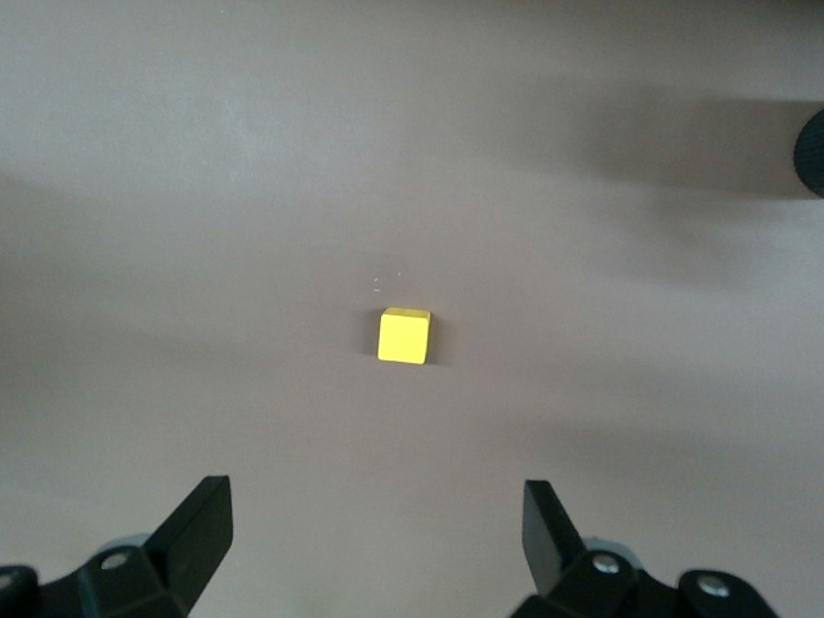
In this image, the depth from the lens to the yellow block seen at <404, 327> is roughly 51.8 cm.
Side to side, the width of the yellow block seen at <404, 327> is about 5.0 cm.
